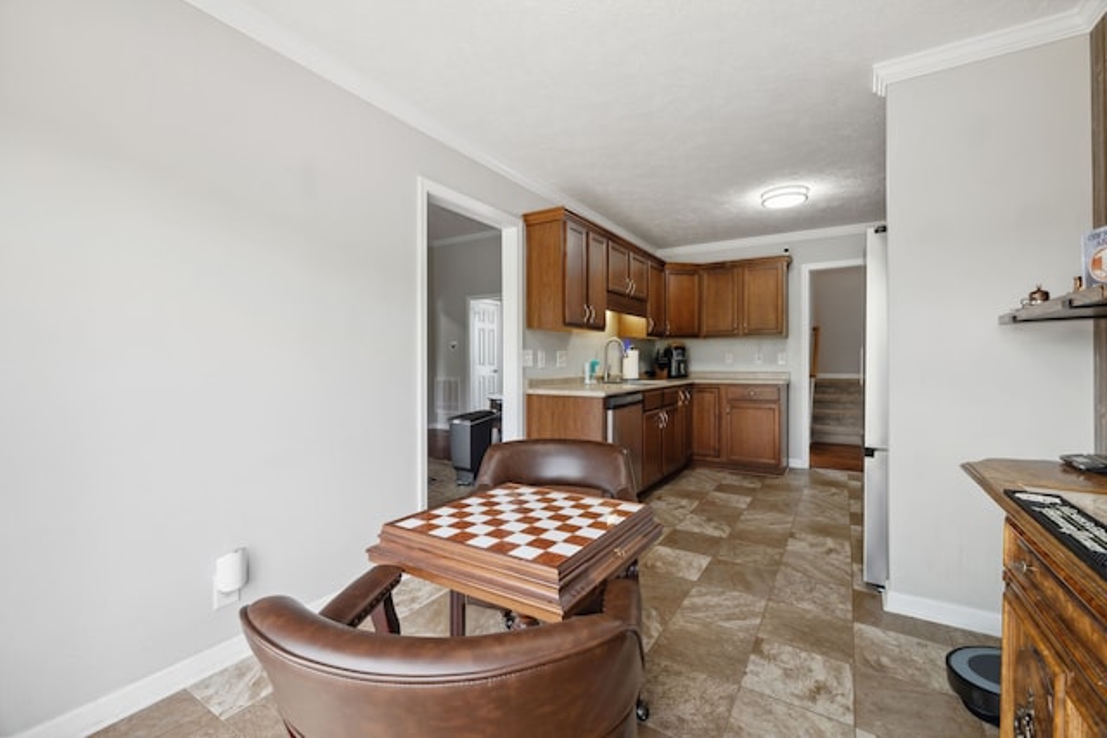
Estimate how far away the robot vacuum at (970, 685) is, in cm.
163.6
